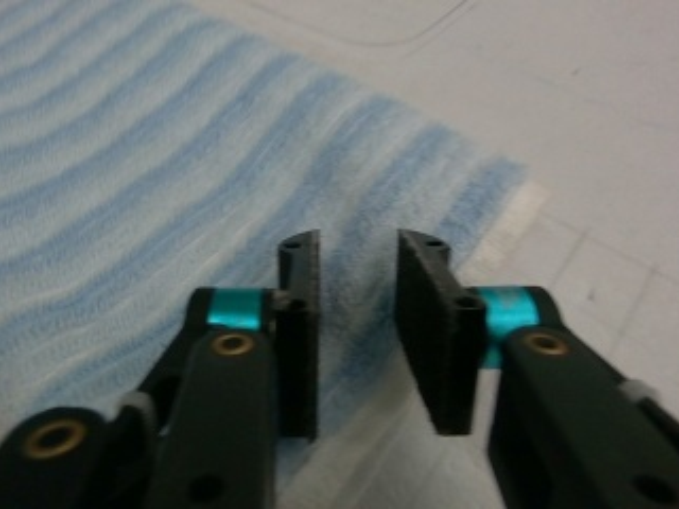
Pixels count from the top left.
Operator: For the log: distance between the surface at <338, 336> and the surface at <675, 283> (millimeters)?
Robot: 97
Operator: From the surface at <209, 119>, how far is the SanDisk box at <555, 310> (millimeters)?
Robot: not visible
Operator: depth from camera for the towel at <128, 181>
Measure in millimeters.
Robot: 142
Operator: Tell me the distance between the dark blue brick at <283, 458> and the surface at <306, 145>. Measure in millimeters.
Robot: no dark blue brick in view
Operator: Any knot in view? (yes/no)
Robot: no
